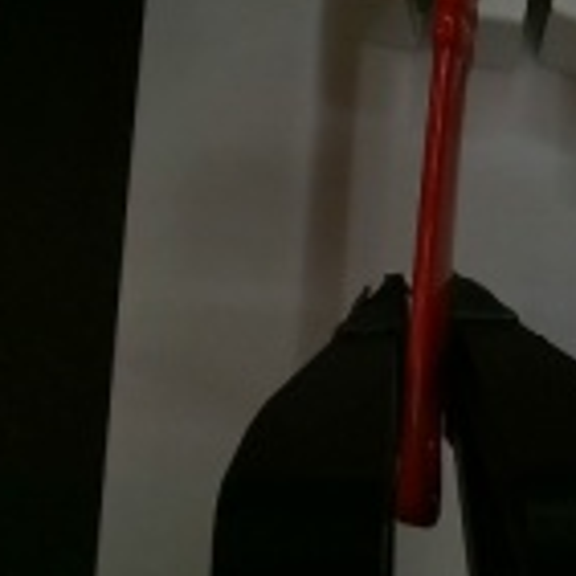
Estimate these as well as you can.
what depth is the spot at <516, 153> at approximately 21.5cm
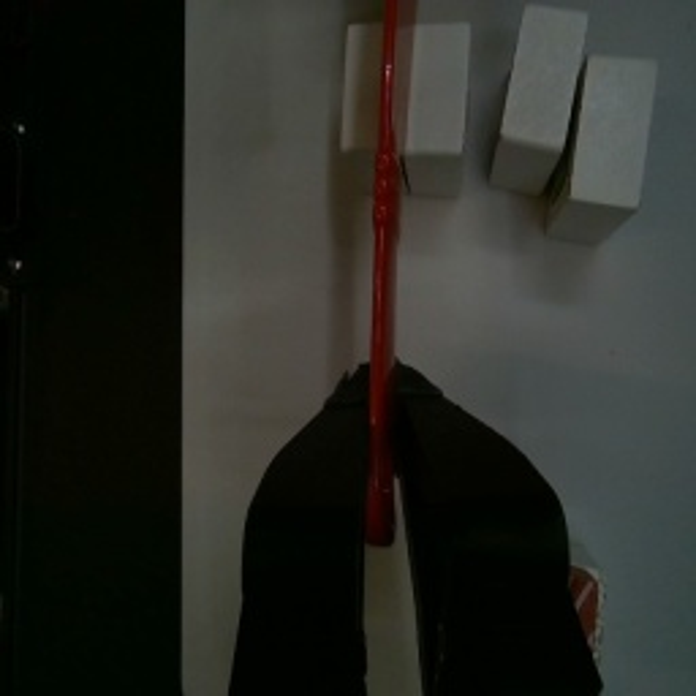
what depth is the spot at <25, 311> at approximately 23.5cm
